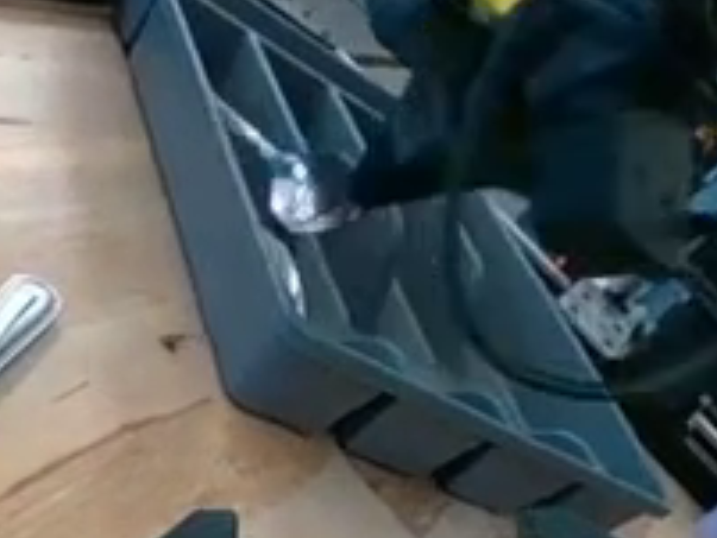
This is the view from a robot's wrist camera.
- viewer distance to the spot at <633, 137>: 384 mm
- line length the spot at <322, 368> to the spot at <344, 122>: 243 mm
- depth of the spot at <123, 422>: 338 mm
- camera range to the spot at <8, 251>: 364 mm
